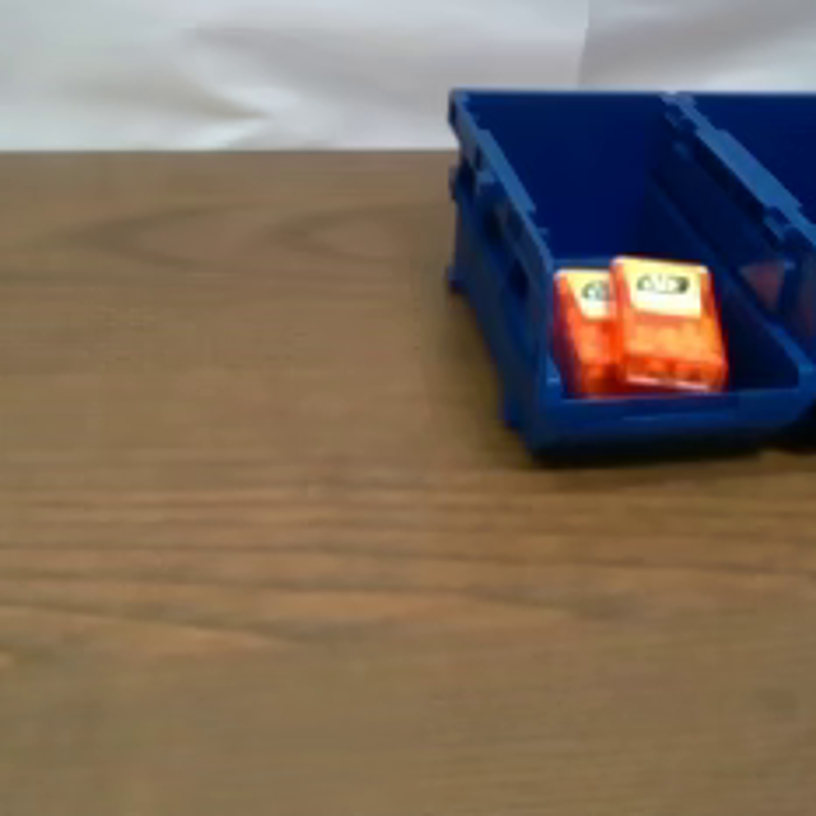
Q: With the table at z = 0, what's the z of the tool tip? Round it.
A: I'd estimate 17 centimeters.
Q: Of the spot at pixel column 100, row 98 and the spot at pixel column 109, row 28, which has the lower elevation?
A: The spot at pixel column 100, row 98 is lower.
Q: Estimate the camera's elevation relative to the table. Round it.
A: The camera is at 25 centimeters.
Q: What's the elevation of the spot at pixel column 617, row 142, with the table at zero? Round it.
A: It's 6 centimeters up.
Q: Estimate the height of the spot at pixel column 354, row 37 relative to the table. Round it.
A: Its height is 6 centimeters.
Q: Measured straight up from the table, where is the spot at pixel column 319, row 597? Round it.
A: It's 0 centimeters up.
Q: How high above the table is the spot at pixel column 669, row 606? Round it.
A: Its height is 0 centimeters.
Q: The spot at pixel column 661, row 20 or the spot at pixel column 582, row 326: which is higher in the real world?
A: The spot at pixel column 661, row 20 is higher.
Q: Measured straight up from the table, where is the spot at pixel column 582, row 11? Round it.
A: Its height is 8 centimeters.
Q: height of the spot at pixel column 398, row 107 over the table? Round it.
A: It's 3 centimeters up.
